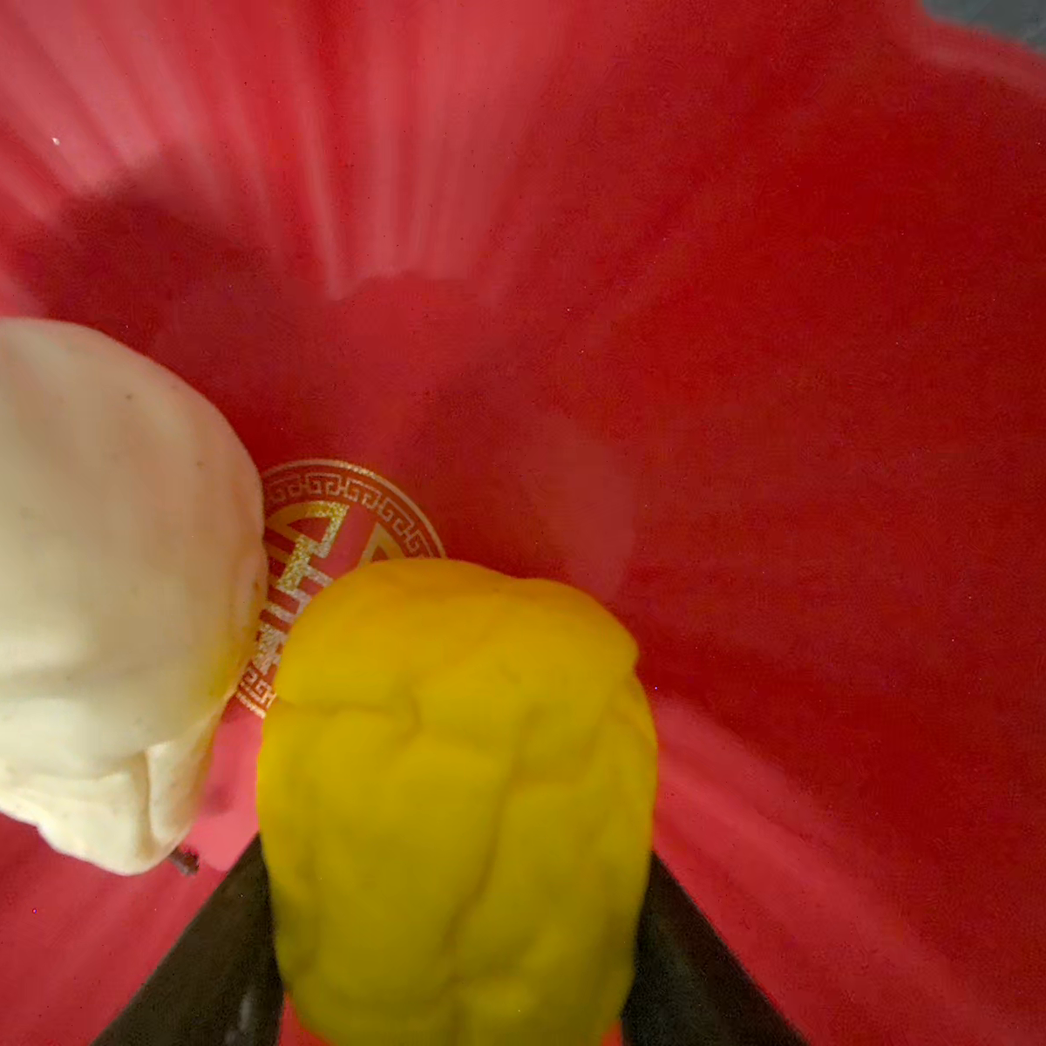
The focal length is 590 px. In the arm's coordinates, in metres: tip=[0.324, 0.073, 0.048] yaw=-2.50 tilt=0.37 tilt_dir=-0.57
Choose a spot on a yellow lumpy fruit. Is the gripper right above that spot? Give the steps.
Yellow lumpy fruit: pixel (456, 779)
Spot straight below the gripper: (450, 856)
Gap right in the image ≈ 0.004 m
Gap up in the image ≈ 0.025 m
Image right, in the arm's axes = (cos(yaw), sin(yaw)) = (cos(-2.50), sin(-2.50)) = (-0.801, -0.598)
Image up, in the arm's axes = (-sin(yaw), cos(yaw)) = (0.598, -0.801)
Move = gap right × image right + gap up × image up = 0.004 × (-0.801, -0.598) + 0.025 × (0.598, -0.801) = (0.012, -0.022) m
New position = tip + move = (0.324, 0.073) + (0.012, -0.022) = (0.336, 0.051) m
Distance to move = √(0.012² + (-0.022)²) = 0.025 m
Lined up (within 0.02 m)? 0.025 ≥ 0.02, so no
